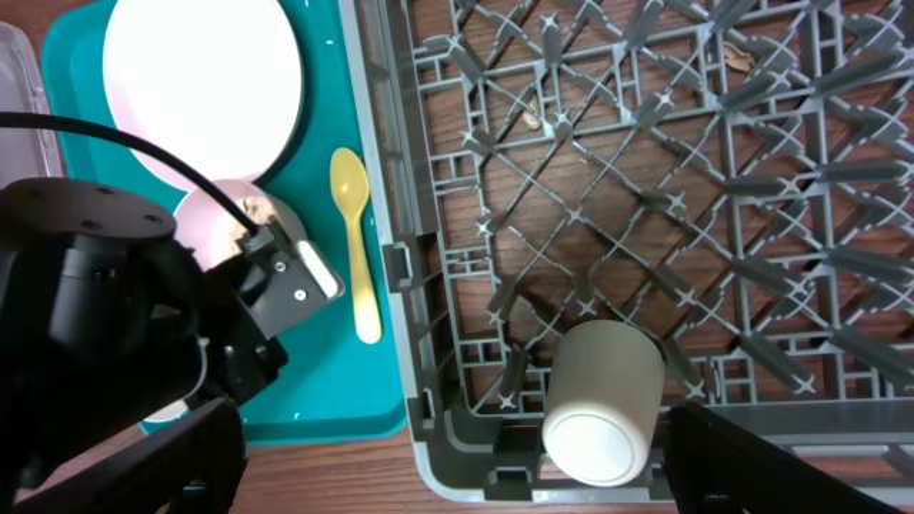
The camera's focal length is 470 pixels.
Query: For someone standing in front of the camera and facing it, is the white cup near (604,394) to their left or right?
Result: left
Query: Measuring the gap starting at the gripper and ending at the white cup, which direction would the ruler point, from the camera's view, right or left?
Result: right
